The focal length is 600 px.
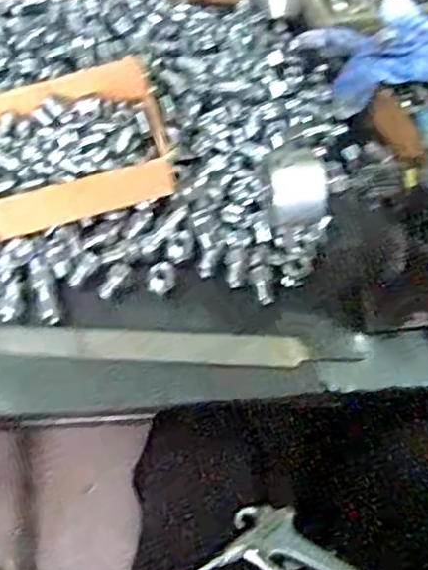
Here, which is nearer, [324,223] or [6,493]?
[324,223]

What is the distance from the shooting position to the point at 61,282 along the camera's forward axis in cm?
50.0

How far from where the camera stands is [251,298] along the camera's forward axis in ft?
1.692

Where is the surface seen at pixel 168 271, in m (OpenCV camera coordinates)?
(-0.038, -0.012, 0.500)

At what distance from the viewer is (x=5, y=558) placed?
3.057ft

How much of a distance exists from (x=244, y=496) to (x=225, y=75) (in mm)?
406

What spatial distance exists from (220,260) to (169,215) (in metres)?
0.058

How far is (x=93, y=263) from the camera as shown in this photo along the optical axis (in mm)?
501

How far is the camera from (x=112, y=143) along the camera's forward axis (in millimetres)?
475

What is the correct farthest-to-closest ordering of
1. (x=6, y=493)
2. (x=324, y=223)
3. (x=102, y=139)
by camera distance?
(x=6, y=493) → (x=324, y=223) → (x=102, y=139)

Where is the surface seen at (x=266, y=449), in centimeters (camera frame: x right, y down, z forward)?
(5.0, 16.2, 61.2)

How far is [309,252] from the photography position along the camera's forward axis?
0.518 metres

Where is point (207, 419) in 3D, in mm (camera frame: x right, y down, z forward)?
(-8, 135, 620)

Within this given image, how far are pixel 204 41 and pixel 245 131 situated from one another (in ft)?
0.415

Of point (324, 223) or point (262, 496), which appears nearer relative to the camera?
point (324, 223)

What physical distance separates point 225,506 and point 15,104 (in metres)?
0.422

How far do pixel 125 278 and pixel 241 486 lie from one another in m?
0.247

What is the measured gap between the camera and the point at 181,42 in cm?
60.1

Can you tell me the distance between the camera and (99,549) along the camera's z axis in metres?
0.953

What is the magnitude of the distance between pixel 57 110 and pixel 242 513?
0.413 m

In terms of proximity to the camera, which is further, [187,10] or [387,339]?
[187,10]

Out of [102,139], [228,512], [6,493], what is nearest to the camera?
[102,139]

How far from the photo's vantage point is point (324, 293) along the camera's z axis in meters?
0.521
